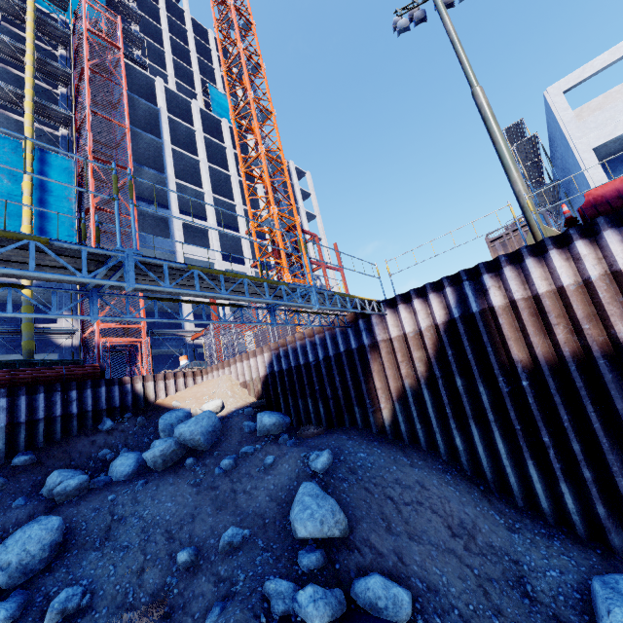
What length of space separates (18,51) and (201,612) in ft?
110

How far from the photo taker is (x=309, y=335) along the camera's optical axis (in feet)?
40.0

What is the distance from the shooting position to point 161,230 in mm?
30219

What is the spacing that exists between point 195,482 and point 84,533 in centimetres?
276

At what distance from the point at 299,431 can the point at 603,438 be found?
319 inches

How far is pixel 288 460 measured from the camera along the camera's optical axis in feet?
29.8

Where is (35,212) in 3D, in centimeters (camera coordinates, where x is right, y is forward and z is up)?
(-1649, 1861, 590)

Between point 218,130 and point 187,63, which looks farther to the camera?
point 187,63

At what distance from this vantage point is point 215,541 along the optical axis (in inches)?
278

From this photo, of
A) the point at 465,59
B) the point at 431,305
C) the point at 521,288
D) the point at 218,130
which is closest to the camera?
the point at 521,288

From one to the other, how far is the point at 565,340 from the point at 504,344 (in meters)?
1.22

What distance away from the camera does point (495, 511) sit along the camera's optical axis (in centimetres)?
743

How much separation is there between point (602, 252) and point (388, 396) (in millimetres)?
6486

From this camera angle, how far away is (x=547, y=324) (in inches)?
295

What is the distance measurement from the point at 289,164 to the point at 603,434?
1929 inches

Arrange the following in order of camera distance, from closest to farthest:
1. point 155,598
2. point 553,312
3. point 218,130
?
point 155,598 < point 553,312 < point 218,130

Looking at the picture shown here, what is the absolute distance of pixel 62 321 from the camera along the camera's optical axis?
768 inches

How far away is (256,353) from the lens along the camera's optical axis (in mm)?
14023

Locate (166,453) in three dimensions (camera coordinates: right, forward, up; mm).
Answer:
(-4695, 10117, -4600)

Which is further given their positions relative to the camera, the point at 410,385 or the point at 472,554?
the point at 410,385

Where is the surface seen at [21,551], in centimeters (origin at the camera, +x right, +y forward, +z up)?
(-662, 712, -548)

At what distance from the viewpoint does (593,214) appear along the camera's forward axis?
7383 millimetres
